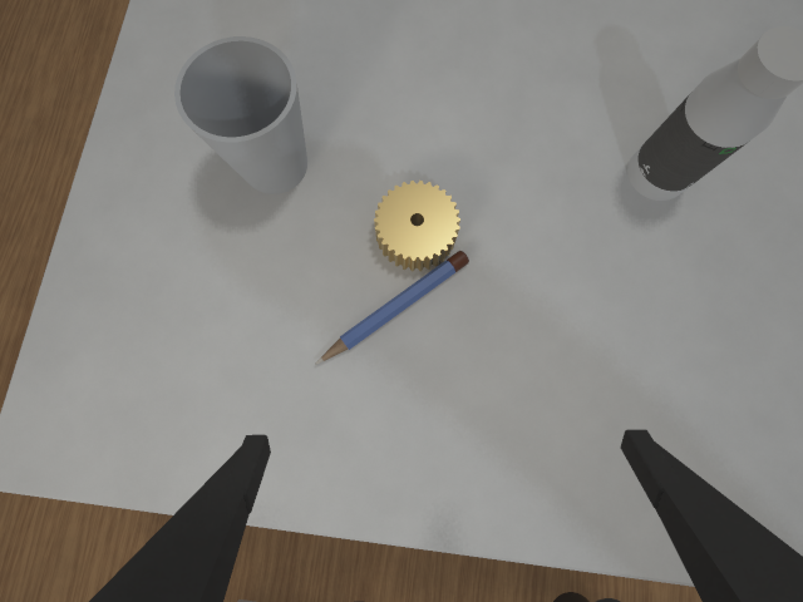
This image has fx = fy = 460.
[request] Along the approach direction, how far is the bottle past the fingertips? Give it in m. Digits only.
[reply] 0.17
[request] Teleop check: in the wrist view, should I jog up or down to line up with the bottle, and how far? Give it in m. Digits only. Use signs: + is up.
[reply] 0.06
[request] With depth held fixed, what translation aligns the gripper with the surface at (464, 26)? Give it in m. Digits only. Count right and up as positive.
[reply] [0.04, 0.11]
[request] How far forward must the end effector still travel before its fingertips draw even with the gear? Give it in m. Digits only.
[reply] 0.18
